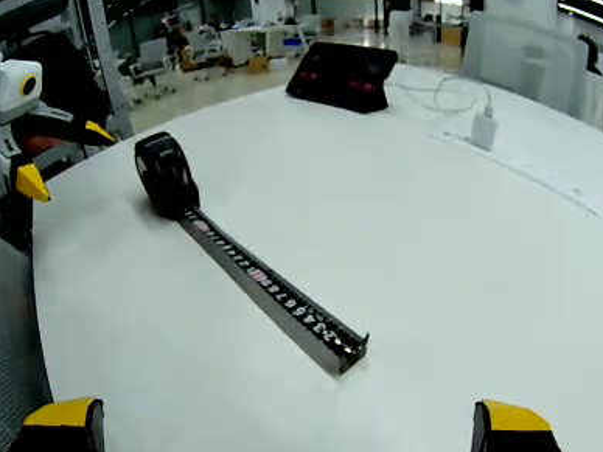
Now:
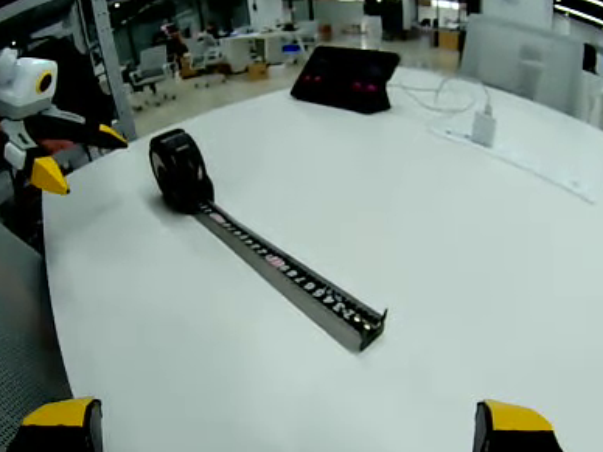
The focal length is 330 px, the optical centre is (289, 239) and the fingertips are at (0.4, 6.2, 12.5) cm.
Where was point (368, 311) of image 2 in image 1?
[349, 333]
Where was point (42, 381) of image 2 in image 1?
[29, 390]
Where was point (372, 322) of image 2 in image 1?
[353, 345]
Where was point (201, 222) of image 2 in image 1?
[185, 229]
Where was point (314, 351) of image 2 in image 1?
[295, 371]
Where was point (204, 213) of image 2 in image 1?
[188, 220]
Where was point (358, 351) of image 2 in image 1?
[338, 375]
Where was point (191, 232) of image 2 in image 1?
[176, 239]
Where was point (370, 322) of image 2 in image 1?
[351, 345]
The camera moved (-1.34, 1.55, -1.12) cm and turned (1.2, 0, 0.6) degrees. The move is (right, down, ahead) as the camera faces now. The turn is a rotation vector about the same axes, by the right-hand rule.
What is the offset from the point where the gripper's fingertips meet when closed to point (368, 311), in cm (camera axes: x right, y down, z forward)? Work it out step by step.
Same point in image 1: (349, 333)
Lens distortion: small
Corrected for the turn = (349, 333) rotated by (-1.2, 0, -0.6) degrees = (350, 340)
Shift in y = 340 - 311 = 29 px
Pixels from centre = 340 - 239 = 101 px
Depth = (focal length * move down - pixels from centre * move ahead) / shift = (330 * 1.55 - 101 * (-1.12)) / 29 = (511.5 - (-113.12)) / 29 = 624.62 / 29 = 21.5 cm
Right of the camera ≈ 5.3 cm
Down from the camera ≈ 4.9 cm
From the fingertips = (right, down, depth) - fingertips = (5.3, 4.9, 21.5) - (0.4, 6.2, 12.5) = (4.9, -1.3, 9.0) cm
Would the fingertips close on that exact spot? no
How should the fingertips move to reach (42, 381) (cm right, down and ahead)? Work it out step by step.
Same point in image 1: (29, 390)
Lens distortion: too large to triangulate
Depth ≈ 21.1 cm
Right of the camera ≈ -21.9 cm
Down from the camera ≈ 12.6 cm
From the fingertips = (right, down, depth) - fingertips = (-21.9, 12.6, 21.1) - (0.4, 6.2, 12.5) = (-22.3, 6.4, 8.6) cm
Would the fingertips close on that exact spot? no
